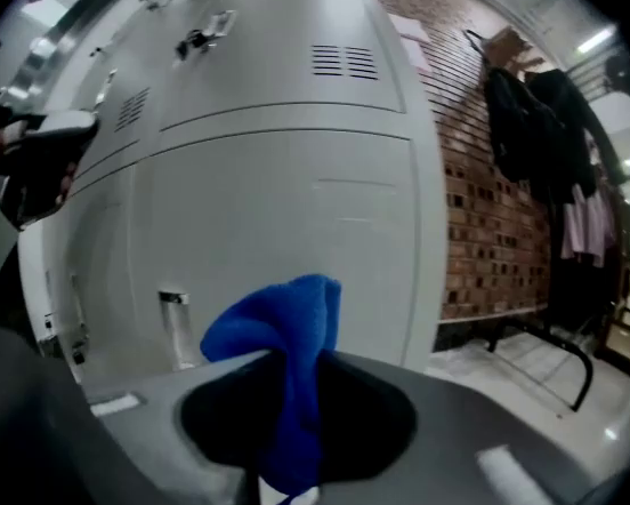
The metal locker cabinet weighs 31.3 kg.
- Looking at this photo, what's the depth of the blue cloth @ 301,368?
- Around 92 millimeters.
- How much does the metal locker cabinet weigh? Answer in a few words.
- 31.3 kg
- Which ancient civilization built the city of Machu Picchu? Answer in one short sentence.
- The Inca built Machu Picchu.
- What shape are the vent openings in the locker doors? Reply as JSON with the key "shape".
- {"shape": "narrow horizontal slots"}
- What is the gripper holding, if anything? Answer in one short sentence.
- The gripper is holding a blue cloth.
- Compared with the surface at 315,376, is the surface at 291,173 closer to the camera?
- No.
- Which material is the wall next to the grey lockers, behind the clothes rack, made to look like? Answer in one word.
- Brick
